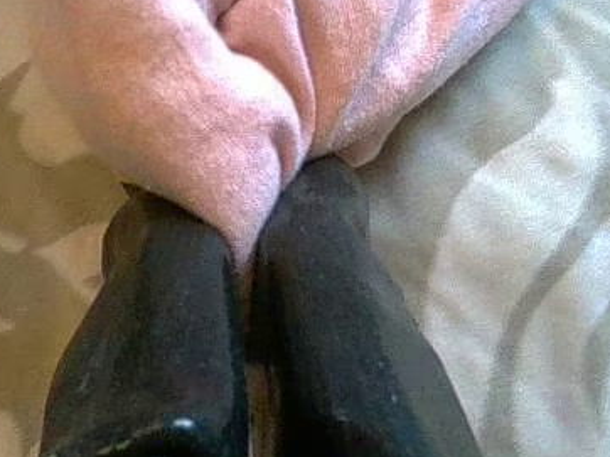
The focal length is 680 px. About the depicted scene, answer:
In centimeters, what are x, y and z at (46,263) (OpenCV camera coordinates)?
(-4.2, 0.6, 10.5)

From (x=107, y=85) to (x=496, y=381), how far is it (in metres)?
0.075

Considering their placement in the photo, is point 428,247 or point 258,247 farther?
point 428,247

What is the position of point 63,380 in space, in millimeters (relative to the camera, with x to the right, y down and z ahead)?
(-23, 15, 63)

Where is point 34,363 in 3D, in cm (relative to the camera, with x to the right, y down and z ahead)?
(-4.7, 2.3, 11.1)

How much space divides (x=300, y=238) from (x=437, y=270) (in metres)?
0.040

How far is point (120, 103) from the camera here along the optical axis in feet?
0.252

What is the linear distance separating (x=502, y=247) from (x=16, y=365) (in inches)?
3.26

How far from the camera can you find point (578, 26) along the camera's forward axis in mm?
116

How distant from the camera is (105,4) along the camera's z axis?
2.99 inches

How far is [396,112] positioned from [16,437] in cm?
8.6

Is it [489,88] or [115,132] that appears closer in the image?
[115,132]

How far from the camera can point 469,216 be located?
4.35 inches

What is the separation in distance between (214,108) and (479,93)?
51mm

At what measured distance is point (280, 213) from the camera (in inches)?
3.20

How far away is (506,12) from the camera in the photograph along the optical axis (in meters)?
0.109

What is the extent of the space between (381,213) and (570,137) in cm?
3.5

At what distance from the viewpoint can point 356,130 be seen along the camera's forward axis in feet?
0.322

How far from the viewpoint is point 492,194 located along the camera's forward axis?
11.1cm

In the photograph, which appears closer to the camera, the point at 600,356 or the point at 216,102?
the point at 216,102

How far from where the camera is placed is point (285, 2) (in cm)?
8.3
